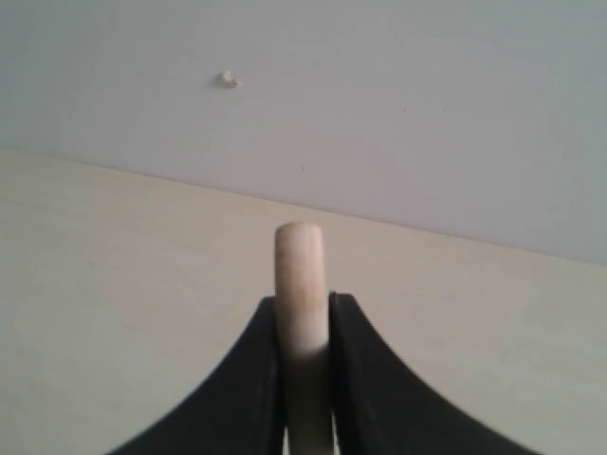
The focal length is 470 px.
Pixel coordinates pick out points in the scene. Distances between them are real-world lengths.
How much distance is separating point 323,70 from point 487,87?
0.466 feet

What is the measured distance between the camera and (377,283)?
0.392 m

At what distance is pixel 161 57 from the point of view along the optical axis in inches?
18.13

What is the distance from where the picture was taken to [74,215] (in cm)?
44.3

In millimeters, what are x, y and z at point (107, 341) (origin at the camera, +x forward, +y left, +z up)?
(319, 132, -92)

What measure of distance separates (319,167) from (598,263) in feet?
0.929

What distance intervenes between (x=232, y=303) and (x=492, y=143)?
267 millimetres

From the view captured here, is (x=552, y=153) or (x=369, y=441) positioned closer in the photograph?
(x=369, y=441)

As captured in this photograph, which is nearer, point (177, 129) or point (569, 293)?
point (569, 293)

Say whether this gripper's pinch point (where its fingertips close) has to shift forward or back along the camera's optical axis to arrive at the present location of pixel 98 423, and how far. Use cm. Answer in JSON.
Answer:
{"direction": "forward", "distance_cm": 14.9}

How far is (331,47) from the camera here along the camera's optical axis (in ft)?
1.359

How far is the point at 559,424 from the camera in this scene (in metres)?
0.291

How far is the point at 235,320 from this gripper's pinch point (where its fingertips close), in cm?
23.5

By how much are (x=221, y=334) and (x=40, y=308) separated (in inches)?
5.21

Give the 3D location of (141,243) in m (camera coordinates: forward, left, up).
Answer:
(0.414, 0.141, -0.033)

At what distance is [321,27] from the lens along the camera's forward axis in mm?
408

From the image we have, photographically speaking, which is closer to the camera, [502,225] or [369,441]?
[369,441]

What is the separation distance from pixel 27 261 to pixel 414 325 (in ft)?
1.026

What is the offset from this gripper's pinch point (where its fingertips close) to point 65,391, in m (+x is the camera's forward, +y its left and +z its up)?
(0.165, 0.144, -0.080)

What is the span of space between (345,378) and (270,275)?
12.17 inches

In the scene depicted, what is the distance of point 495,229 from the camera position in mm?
463

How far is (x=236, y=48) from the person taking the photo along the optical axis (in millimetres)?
437

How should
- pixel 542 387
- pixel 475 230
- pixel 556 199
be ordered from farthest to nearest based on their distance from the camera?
pixel 475 230, pixel 556 199, pixel 542 387

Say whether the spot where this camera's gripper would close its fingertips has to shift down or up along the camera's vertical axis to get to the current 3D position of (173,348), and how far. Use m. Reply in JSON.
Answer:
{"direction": "down", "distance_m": 0.064}

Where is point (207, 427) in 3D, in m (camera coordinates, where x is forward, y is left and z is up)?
(0.065, 0.013, -0.031)

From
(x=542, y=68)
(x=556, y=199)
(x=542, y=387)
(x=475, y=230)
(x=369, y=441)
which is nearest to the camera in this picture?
(x=369, y=441)

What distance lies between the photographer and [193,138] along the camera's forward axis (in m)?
0.498
